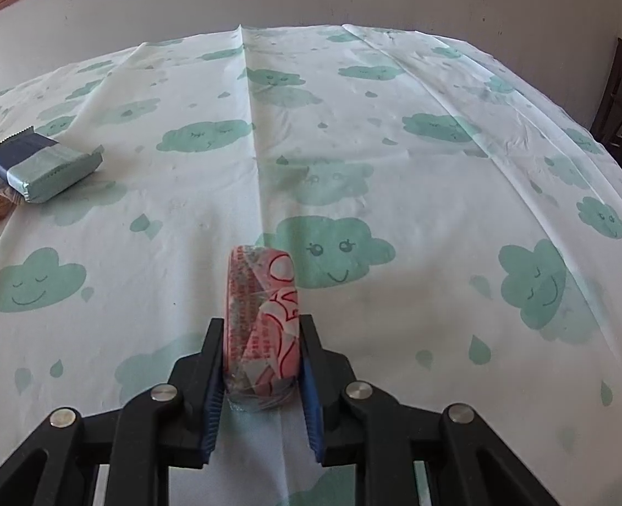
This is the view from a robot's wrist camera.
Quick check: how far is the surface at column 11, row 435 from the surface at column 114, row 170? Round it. 18 centimetres
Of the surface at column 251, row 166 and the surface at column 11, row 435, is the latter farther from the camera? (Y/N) N
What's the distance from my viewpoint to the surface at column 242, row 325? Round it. 10 centimetres
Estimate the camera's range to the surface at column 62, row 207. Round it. 17 centimetres
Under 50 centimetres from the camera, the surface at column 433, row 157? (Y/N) Y
